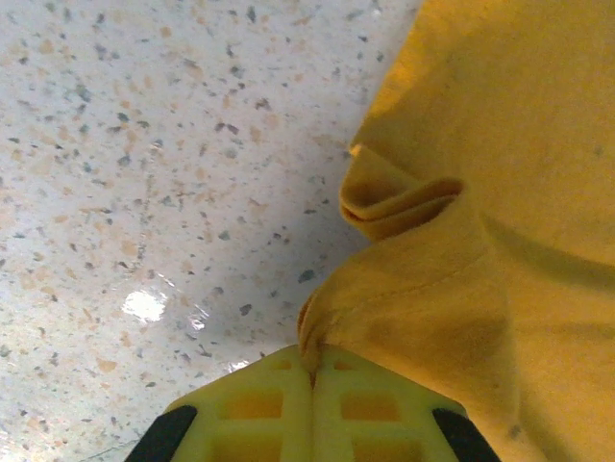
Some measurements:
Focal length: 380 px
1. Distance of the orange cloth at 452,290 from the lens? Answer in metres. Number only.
0.09
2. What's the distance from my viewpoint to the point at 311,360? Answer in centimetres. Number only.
8
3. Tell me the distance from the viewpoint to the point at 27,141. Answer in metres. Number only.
0.09
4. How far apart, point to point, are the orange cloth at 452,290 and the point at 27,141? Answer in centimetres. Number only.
11
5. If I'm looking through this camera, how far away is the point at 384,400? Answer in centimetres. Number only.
7
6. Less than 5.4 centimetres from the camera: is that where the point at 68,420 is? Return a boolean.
false
